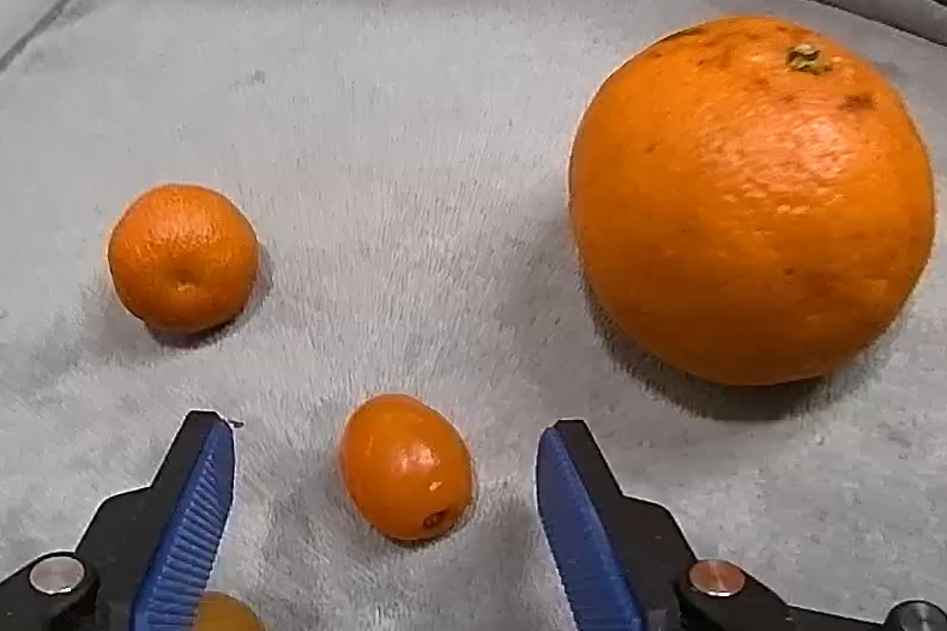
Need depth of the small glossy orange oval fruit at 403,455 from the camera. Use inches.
5
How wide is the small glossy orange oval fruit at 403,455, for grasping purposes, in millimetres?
27
